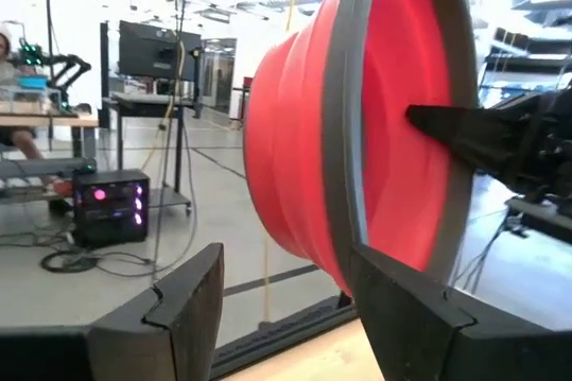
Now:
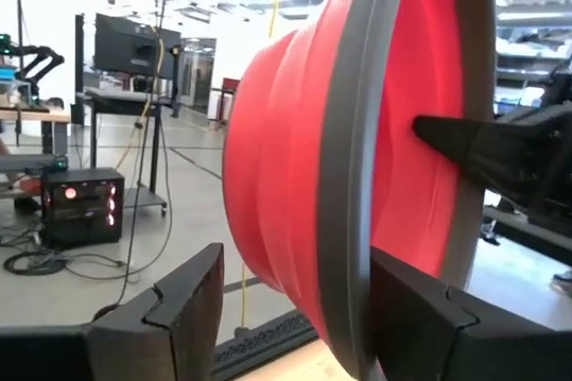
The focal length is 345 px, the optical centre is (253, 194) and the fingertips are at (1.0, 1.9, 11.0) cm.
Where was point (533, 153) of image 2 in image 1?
[511, 135]
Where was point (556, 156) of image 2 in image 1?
[525, 136]
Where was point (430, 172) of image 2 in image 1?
[424, 158]
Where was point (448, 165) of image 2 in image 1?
[440, 150]
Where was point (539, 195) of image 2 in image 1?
[511, 171]
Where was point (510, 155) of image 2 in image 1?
[492, 138]
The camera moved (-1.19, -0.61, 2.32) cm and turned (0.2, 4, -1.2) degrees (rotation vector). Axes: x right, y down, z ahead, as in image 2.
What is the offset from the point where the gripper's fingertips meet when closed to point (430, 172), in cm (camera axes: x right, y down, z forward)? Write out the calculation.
Match in image 1: (424, 158)
Lens distortion: small
With the camera's turn undone = (424, 158) rotated by (-0.2, -4, 1.2) degrees = (396, 164)
Disparity in x = 396 - 430 = -34 px
Pixels from centre = 396 - 253 = 143 px
Depth = (focal length · move right - pixels from centre · move ahead) / disparity = (345 · (-1.19) - 143 · 2.32) / (-34) = (-410.55 - 331.76) / (-34) = -742.31 / (-34) = 21.8 cm
Right of the camera ≈ 11.3 cm
Down from the camera ≈ -1.4 cm
Offset = (right, down, depth) - fingertips = (11.3, -1.4, 21.8) - (1.0, 1.9, 11.0) = (10.3, -3.3, 10.8) cm
If I closed now, would that point be between the fingertips? no
